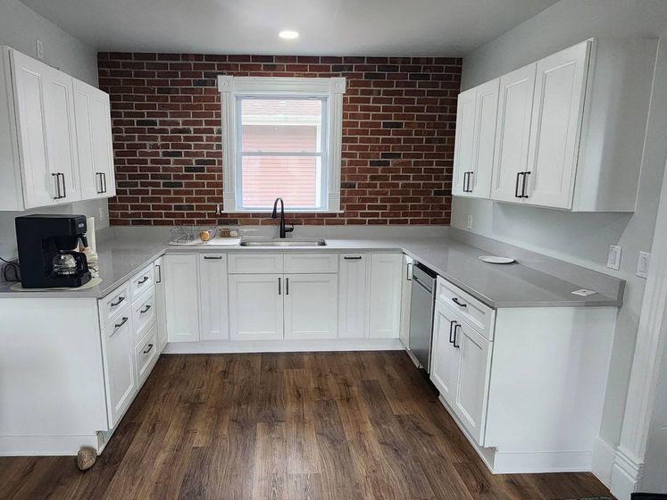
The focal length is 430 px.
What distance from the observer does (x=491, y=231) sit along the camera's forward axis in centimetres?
336

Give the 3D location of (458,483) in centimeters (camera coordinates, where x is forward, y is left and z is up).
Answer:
(218, -61, -116)

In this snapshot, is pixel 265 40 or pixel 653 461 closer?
pixel 653 461

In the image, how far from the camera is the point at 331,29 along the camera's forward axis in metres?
2.98

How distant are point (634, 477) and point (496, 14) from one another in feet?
8.67

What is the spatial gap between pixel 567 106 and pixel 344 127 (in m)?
2.01

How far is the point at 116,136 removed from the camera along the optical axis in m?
3.50

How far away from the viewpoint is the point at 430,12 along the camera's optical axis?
272 centimetres

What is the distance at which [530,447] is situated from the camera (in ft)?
7.50

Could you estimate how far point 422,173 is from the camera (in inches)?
156

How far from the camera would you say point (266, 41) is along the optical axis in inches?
126

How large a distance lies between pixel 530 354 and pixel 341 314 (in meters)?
1.65

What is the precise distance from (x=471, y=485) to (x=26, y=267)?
8.09 ft

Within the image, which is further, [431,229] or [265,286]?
[431,229]

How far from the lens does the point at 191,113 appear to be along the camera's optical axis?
3.58 meters

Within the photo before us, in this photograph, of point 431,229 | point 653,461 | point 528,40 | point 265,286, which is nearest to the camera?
point 653,461

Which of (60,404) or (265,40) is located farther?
(265,40)

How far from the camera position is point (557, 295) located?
2.19m

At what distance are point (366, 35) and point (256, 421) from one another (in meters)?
2.75

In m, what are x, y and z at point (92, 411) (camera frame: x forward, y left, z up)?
(2.16, 1.28, -0.85)

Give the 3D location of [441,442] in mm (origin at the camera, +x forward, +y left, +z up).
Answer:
(2502, -605, -1100)

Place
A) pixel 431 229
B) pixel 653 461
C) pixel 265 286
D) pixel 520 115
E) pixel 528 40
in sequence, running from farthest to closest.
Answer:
pixel 431 229
pixel 265 286
pixel 528 40
pixel 520 115
pixel 653 461

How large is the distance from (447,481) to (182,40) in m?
3.35
